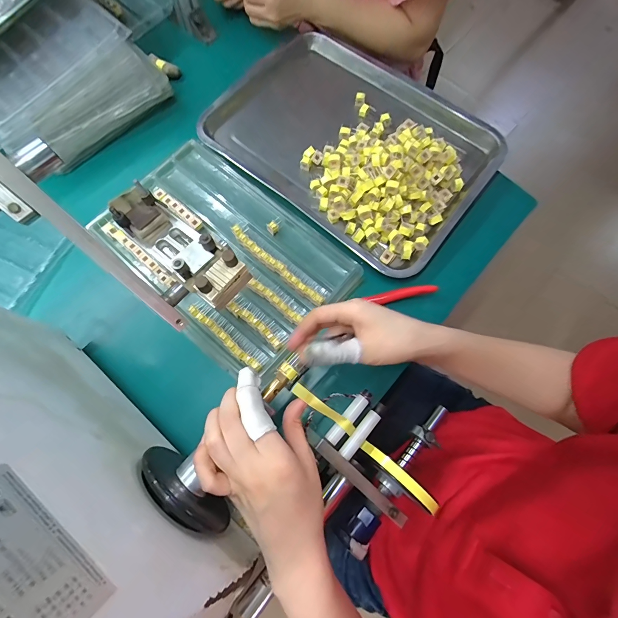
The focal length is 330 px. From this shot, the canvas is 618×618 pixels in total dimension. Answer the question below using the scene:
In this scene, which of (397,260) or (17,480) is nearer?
(17,480)

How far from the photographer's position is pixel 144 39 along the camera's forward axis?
549 millimetres

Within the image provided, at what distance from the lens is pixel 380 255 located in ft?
1.479

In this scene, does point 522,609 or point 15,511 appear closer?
point 15,511

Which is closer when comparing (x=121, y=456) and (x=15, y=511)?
(x=15, y=511)

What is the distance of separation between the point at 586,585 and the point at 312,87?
0.627m

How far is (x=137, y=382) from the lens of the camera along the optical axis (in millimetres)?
412

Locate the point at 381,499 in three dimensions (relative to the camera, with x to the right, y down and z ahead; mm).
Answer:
(70, 183, 320)

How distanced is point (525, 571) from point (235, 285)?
11.27 inches

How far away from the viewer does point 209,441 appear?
253 millimetres

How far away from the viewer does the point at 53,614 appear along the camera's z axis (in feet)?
0.400

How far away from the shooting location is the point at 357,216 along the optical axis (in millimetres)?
437

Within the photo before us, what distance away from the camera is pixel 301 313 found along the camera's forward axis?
1.409 feet

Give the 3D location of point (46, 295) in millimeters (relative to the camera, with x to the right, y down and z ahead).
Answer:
(-335, -18, 427)

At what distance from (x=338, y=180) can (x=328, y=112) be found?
0.156 meters

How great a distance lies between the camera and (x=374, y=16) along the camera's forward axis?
553mm

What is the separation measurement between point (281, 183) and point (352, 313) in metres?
0.268

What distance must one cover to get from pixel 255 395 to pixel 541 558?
22.8 centimetres

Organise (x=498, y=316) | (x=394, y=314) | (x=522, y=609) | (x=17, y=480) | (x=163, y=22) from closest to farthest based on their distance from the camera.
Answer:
(x=17, y=480) → (x=522, y=609) → (x=394, y=314) → (x=163, y=22) → (x=498, y=316)

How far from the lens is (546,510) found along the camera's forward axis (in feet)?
0.801

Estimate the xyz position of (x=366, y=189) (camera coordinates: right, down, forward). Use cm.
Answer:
(7.4, -15.6, 43.6)

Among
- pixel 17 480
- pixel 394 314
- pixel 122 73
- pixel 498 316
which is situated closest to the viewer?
pixel 17 480

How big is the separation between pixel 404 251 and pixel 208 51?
0.465 m
